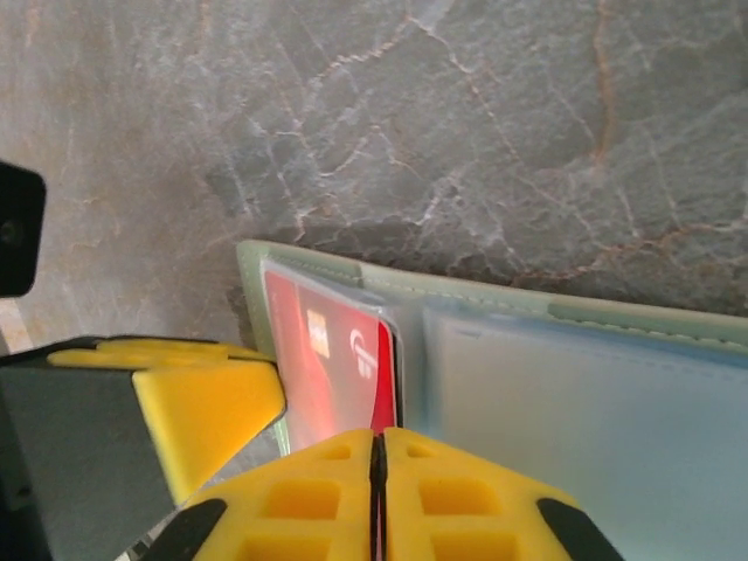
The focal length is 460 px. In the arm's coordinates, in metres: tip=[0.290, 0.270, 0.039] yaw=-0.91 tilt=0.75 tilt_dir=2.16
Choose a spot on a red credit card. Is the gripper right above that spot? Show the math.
Red credit card: at (333, 347)
Spot straight below the gripper: (420, 417)
Gap right in the picture: about -0.027 m
Gap up in the picture: about 0.008 m
Picture right, in the arm's axes = (cos(yaw), sin(yaw)) = (cos(-0.91), sin(-0.91)) = (0.614, -0.790)
Picture up, in the arm's axes = (-sin(yaw), cos(yaw)) = (0.790, 0.614)
Move = gap right * picture right + gap up * picture up = -0.027 * (0.614, -0.790) + 0.008 * (0.790, 0.614) = (-0.010, 0.026) m
Goal = tip + move = (0.290, 0.270) + (-0.010, 0.026) = (0.280, 0.296) m
Length of the move = sqrt((-0.010)^2 + 0.026^2) = 0.028 m
Lined up (within 0.02 m)? 0.028 >= 0.02, so no
